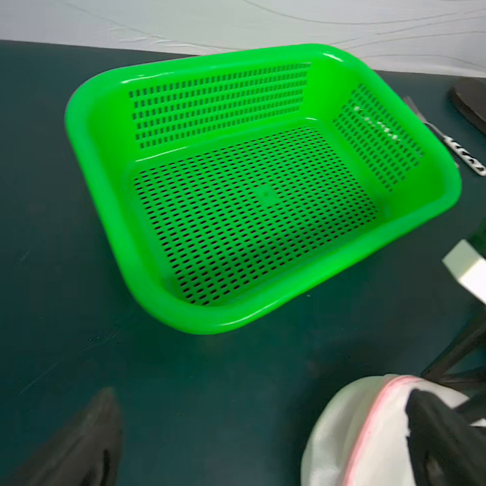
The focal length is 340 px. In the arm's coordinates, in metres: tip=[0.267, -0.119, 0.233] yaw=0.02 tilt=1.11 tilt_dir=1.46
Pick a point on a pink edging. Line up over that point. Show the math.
Pink edging: pixel (396, 381)
Where the gripper would land: (198, 456)
Error right in the image ≈ 0.140 m
Error up in the image ≈ 0.042 m
Image right, in the arm's axes = (cos(yaw), sin(yaw)) = (cos(0.02), sin(0.02)) = (1.000, 0.020)
Image up, in the arm's axes = (-sin(yaw), cos(yaw)) = (-0.020, 1.000)
Move = error right × image right + error up × image up = 0.140 × (1.000, 0.020) + 0.042 × (-0.020, 1.000) = (0.139, 0.045) m
Target = tip + move = (0.267, -0.119) + (0.139, 0.045) = (0.406, -0.074) m
Length of the move = √(0.139² + 0.045²) = 0.146 m
Already lined up (within 0.02 m)? 0.146 ≥ 0.02, so no
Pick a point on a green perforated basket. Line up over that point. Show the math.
Green perforated basket: pixel (262, 165)
Where the gripper would land: (198, 456)
Error right in the image ≈ 0.049 m
Error up in the image ≈ 0.293 m
Image right, in the arm's axes = (cos(yaw), sin(yaw)) = (cos(0.02), sin(0.02)) = (1.000, 0.020)
Image up, in the arm's axes = (-sin(yaw), cos(yaw)) = (-0.020, 1.000)
Move = error right × image right + error up × image up = 0.049 × (1.000, 0.020) + 0.293 × (-0.020, 1.000) = (0.043, 0.294) m
Target = tip + move = (0.267, -0.119) + (0.043, 0.294) = (0.310, 0.175) m
Length of the move = √(0.043² + 0.294²) = 0.297 m
Already lined up (within 0.02 m)? 0.297 ≥ 0.02, so no
